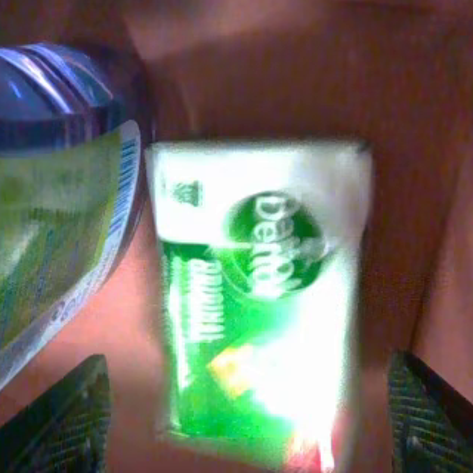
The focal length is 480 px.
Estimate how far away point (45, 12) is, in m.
0.146
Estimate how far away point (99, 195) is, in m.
0.109
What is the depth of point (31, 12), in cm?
14.7
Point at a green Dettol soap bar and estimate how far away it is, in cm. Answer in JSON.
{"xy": [259, 201], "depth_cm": 11.7}
